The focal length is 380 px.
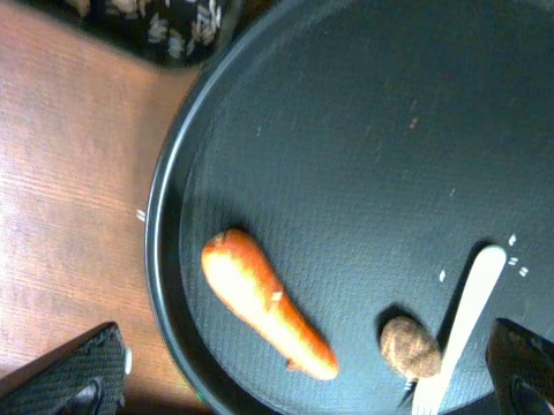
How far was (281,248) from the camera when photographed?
0.238 meters

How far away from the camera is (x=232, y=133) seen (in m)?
0.212

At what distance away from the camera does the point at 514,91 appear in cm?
22.0

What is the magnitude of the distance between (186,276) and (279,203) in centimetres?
7.3

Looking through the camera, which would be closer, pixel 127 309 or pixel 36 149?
pixel 36 149

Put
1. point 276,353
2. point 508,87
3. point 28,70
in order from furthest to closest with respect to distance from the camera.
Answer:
point 276,353
point 508,87
point 28,70

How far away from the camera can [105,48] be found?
19.5 cm

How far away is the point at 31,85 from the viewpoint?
0.197 m

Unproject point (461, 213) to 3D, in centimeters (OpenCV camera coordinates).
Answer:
(12.5, 0.4, 24.4)

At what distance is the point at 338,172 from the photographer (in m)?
0.226

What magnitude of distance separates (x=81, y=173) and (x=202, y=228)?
7.1 centimetres

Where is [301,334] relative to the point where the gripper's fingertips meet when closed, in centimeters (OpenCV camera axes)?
(0.9, 4.9, 14.9)

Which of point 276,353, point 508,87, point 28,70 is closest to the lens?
point 28,70

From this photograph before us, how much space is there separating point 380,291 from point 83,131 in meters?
0.206

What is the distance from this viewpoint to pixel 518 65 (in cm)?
21.5

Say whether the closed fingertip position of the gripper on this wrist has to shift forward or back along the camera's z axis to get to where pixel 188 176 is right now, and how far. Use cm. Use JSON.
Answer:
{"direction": "forward", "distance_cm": 11.6}

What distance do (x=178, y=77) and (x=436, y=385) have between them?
288 mm

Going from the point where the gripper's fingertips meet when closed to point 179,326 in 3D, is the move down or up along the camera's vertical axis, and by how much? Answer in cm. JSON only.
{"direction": "down", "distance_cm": 3.9}

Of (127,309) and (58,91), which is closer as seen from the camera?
(58,91)

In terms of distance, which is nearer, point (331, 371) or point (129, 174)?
point (129, 174)

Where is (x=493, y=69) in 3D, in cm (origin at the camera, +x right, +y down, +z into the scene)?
(13.0, -8.3, 21.4)

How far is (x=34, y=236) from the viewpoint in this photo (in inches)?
8.77

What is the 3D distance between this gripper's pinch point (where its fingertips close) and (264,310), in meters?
0.133

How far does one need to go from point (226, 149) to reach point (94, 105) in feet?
0.233

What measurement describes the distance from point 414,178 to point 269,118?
9.9 cm

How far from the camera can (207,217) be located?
0.741ft

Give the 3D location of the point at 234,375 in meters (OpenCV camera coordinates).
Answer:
(-0.029, 0.118, 0.266)
